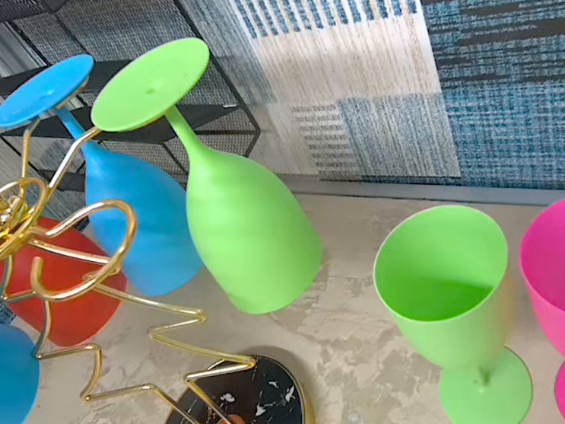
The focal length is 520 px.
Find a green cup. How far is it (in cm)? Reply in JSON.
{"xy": [439, 272], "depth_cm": 36.6}
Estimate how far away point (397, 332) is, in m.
0.492
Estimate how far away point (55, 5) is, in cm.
42.5
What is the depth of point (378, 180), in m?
0.665
